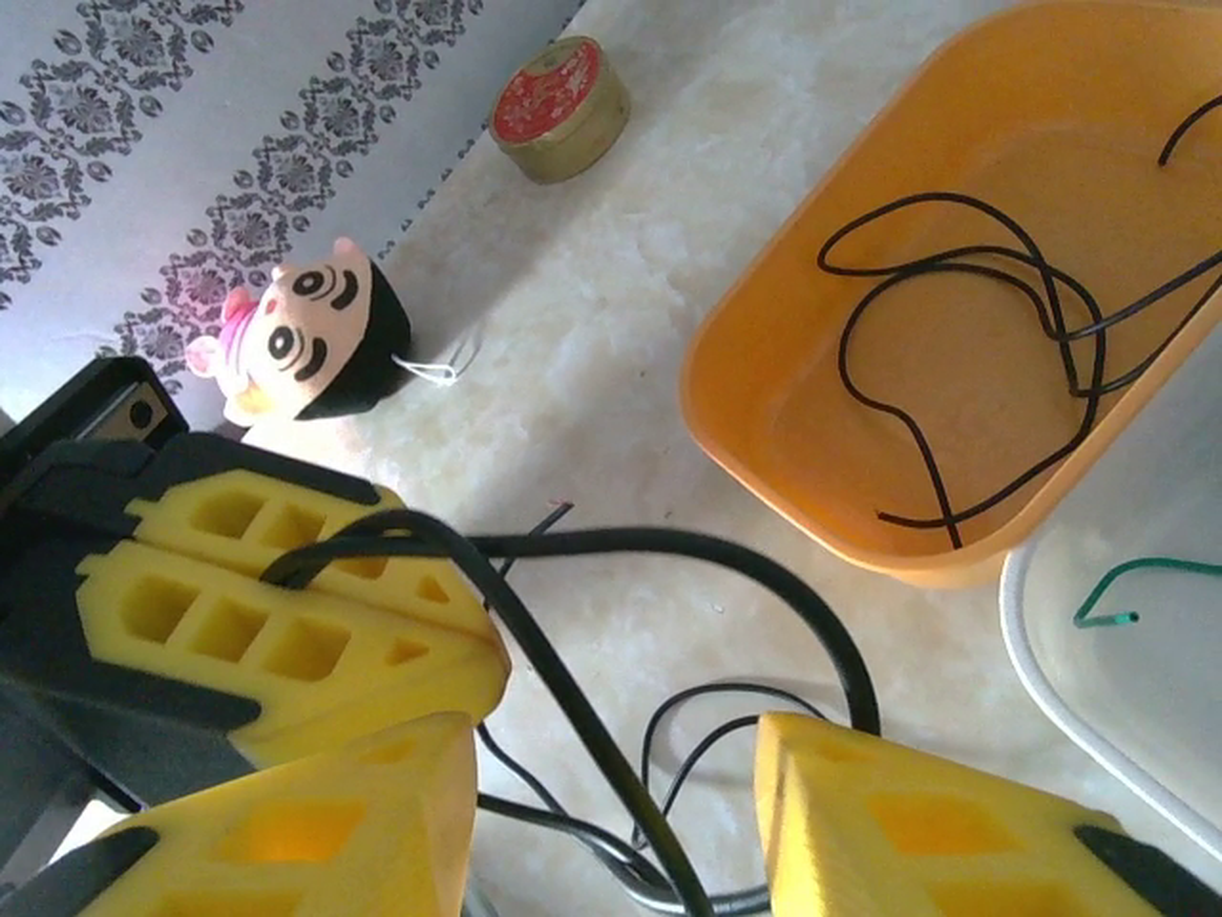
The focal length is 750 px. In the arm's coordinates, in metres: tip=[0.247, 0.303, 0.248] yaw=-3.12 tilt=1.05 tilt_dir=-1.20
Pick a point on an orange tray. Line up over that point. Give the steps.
Orange tray: at (1041, 113)
Going straight down, the gripper lands at: (943, 830)
Gap right in the picture ≈ 0.107 m
Gap up in the picture ≈ 0.295 m
Picture right, in the arm's axes = (cos(yaw), sin(yaw)) = (cos(-3.12), sin(-3.12)) = (-1.000, -0.022)
Picture up, in the arm's axes = (-sin(yaw), cos(yaw)) = (0.022, -1.000)
Move = gap right × picture right + gap up × picture up = 0.107 × (-1.000, -0.022) + 0.295 × (0.022, -1.000) = (-0.101, -0.297) m
Target = tip + move = (0.247, 0.303) + (-0.101, -0.297) = (0.146, 0.006) m
Distance to move = √((-0.101)² + (-0.297)²) = 0.314 m
Already lined up (within 0.02 m)? 0.314 ≥ 0.02, so no
